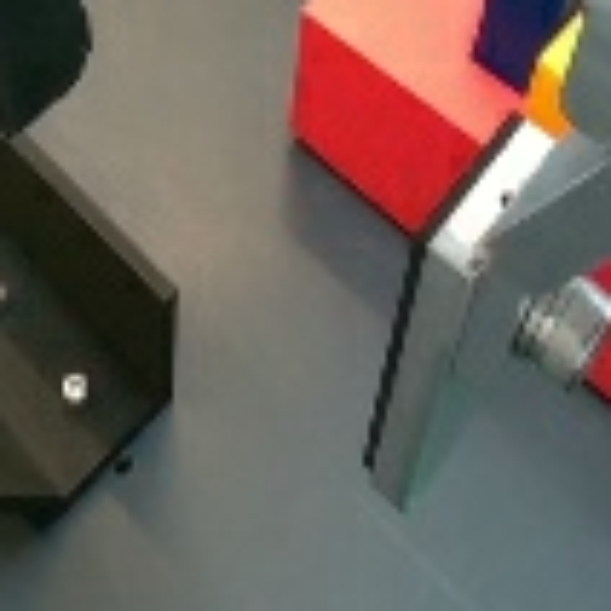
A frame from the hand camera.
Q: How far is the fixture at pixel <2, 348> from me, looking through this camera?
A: about 34.4 cm
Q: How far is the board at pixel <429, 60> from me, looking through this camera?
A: about 38.9 cm
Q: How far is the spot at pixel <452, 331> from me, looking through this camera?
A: about 12.0 cm
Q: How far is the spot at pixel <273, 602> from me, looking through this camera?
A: about 31.6 cm
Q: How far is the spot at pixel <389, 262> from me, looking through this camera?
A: about 40.4 cm
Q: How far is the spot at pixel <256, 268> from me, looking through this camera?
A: about 39.3 cm
